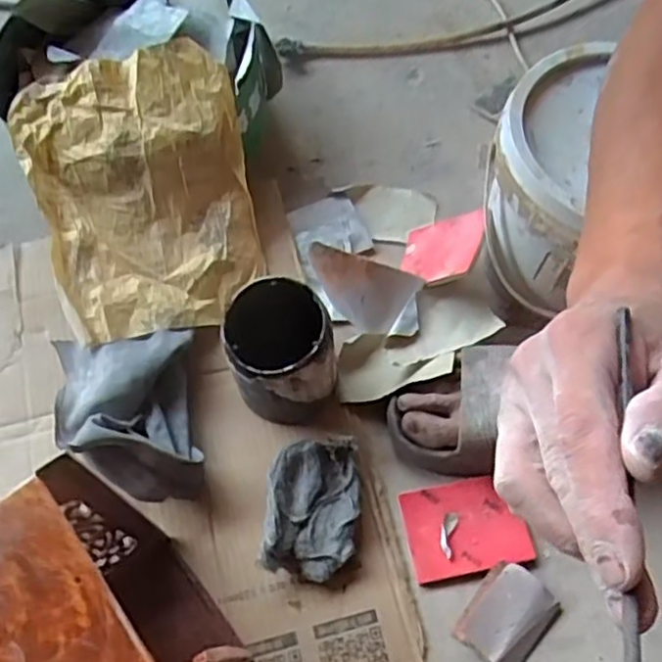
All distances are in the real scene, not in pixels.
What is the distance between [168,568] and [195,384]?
0.163m

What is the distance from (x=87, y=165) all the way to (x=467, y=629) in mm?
518

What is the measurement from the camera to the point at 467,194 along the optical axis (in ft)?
2.344

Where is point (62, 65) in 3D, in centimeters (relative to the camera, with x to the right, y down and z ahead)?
(-28.3, -28.0, 73.1)

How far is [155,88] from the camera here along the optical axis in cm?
63.7

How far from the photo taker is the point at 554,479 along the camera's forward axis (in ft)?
0.832

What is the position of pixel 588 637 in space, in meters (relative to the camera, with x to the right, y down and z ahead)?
(0.203, 0.241, 0.548)

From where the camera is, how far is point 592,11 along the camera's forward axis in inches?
32.61

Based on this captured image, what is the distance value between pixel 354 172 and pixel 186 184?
0.631 ft

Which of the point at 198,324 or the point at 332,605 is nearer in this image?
the point at 332,605

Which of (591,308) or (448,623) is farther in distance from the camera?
(448,623)

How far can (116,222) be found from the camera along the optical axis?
0.650 metres

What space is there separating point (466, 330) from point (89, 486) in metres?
0.362

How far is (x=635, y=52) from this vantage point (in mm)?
387

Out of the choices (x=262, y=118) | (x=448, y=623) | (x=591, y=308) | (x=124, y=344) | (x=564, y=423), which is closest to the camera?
(x=564, y=423)

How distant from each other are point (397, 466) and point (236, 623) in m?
0.183

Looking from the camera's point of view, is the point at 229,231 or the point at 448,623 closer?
the point at 448,623

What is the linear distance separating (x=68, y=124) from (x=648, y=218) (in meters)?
0.515

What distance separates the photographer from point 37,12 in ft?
2.394

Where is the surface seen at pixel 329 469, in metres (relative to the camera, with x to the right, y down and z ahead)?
(-0.001, 0.117, 0.586)

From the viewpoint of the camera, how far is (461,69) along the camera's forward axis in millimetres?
801

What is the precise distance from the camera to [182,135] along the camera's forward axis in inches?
25.11

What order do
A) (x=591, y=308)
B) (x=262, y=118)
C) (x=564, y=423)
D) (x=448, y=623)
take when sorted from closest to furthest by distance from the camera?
(x=564, y=423), (x=591, y=308), (x=448, y=623), (x=262, y=118)
